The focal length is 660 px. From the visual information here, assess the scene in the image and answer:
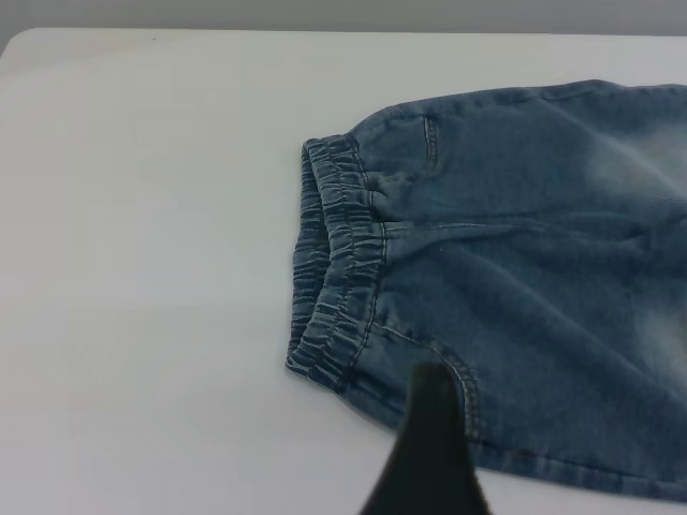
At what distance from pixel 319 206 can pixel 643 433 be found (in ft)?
0.945

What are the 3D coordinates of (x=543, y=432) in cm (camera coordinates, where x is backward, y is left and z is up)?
(-43.2, -12.6, -11.0)

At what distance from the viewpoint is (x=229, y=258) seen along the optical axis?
1.725ft

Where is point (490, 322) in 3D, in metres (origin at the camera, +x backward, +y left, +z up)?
(-0.475, -0.101, -0.042)

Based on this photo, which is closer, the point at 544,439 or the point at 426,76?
the point at 544,439

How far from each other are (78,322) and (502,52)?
1.635 feet

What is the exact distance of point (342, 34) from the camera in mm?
708

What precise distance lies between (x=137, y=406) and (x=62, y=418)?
4.9 centimetres

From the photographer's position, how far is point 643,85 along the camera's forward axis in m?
0.671

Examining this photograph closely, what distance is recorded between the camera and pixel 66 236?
1.763 feet

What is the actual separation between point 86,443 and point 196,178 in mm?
245

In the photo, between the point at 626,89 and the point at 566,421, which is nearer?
the point at 566,421

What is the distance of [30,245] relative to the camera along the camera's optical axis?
530 millimetres

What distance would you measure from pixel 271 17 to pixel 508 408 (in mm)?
513

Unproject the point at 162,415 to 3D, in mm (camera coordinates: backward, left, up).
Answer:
(-445, 126, -102)

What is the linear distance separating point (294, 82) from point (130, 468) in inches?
15.90

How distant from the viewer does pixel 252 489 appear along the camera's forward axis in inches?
16.34

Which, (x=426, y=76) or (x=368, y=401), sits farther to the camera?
(x=426, y=76)

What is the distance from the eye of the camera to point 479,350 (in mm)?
463

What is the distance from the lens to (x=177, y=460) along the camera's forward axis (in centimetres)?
42.6

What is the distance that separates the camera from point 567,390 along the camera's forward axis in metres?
0.448
